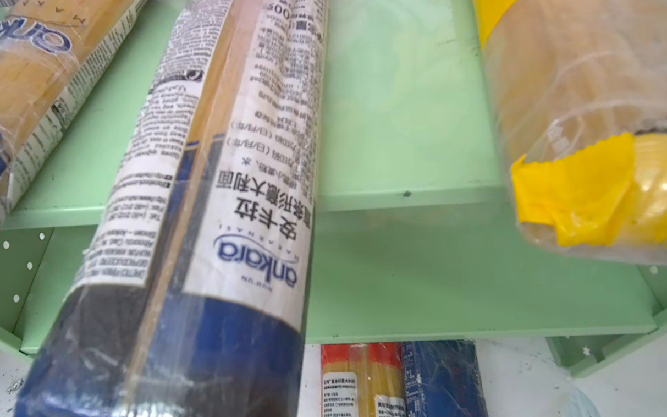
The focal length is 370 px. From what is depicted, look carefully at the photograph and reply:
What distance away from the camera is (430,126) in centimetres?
18.7

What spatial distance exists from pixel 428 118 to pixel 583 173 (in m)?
0.07

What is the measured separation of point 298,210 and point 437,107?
0.10m

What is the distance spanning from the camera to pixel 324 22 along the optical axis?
0.684ft

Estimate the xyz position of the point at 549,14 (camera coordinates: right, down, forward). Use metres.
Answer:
(0.088, -0.075, 0.179)

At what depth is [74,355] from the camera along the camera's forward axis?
8.0 centimetres

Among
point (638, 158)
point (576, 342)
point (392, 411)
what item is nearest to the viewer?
point (638, 158)

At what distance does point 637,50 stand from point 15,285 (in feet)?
1.30

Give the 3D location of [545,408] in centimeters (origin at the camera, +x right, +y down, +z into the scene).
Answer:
(20.2, 18.3, 37.7)

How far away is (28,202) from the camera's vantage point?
0.15 metres

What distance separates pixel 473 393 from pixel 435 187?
25.1cm

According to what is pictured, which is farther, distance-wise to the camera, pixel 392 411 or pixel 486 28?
pixel 392 411

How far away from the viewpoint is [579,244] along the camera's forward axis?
12.7 cm

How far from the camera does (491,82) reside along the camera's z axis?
0.20 meters

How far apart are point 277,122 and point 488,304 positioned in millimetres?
233

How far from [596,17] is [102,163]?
0.704 feet

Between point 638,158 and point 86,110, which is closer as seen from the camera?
point 638,158

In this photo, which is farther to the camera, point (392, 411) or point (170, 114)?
point (392, 411)

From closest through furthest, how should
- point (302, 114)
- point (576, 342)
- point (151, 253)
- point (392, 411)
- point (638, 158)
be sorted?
point (151, 253) < point (638, 158) < point (302, 114) < point (392, 411) < point (576, 342)

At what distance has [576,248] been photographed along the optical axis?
0.13 meters

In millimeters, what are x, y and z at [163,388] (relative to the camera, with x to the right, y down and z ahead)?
(-40, 39, 78)

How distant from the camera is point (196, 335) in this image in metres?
0.09

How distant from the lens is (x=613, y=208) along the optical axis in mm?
122
